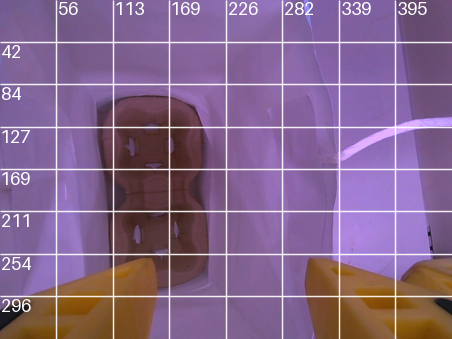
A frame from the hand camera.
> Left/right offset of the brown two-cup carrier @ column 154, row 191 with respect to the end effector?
84 mm left
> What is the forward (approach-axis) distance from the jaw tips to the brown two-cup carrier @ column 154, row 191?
about 200 mm
